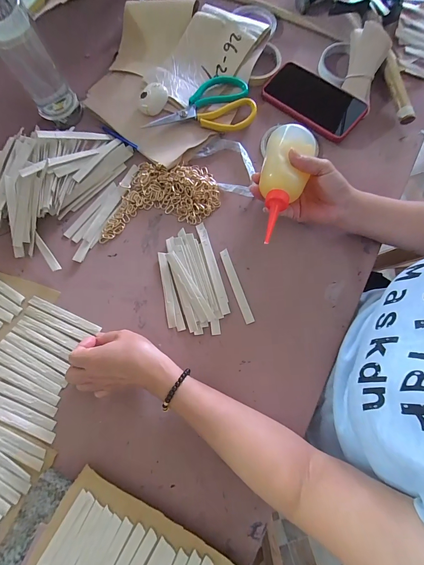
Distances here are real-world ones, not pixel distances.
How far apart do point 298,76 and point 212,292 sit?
40.1 centimetres

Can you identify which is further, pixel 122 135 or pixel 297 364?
pixel 122 135

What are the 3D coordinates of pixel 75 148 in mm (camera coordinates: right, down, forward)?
(-223, -218, 446)

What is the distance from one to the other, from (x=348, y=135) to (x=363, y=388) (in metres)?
0.393

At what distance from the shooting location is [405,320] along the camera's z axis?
10.61 inches

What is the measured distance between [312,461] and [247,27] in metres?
0.656

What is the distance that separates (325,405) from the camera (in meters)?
0.371

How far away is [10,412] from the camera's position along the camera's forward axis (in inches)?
14.78

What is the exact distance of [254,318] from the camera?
15.68 inches

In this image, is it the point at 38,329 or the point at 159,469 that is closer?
the point at 159,469

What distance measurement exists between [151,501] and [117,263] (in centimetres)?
31.8

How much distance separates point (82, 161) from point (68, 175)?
31 millimetres

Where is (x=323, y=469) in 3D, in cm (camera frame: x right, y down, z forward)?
(11.1, 18.8, 27.4)

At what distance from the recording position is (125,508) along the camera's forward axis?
32.7cm

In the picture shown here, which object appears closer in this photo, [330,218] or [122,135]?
[330,218]

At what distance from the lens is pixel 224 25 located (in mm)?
466

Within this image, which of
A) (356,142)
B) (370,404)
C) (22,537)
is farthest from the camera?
(356,142)

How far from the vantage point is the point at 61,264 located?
416 millimetres

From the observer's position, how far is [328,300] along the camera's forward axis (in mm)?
400

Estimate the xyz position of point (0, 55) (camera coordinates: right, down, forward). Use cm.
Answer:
(-28.7, -30.9, 37.2)

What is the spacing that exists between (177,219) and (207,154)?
4.81 inches

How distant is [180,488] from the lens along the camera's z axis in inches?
13.77

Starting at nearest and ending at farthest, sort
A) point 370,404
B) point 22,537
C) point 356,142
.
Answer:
point 370,404 < point 22,537 < point 356,142
